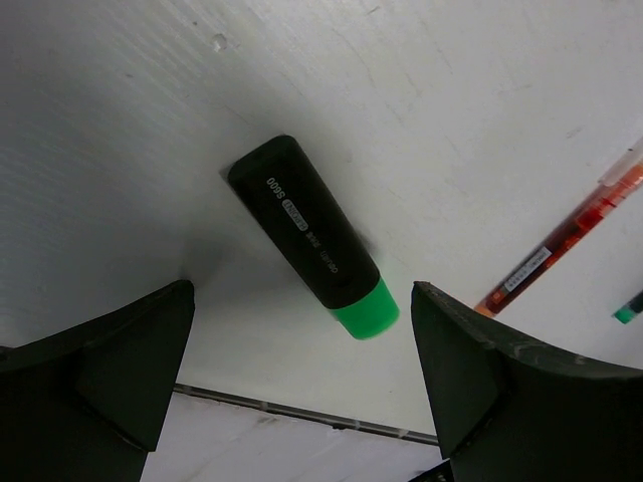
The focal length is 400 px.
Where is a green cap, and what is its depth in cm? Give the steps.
Pixel: (374, 313)
Edges: (346, 328), (392, 298)
Size in pixels = √((392 - 346)² + (328 - 298)²) = 55 px
Real size ≈ 2.4 cm
Depth = focal length · real size / size in pixels = 400 · 2.4 / 55 = 17.5 cm
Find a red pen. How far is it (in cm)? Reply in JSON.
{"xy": [624, 178], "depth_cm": 18.2}
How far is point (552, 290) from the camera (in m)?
0.244
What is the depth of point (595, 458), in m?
0.056
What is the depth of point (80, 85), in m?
0.095
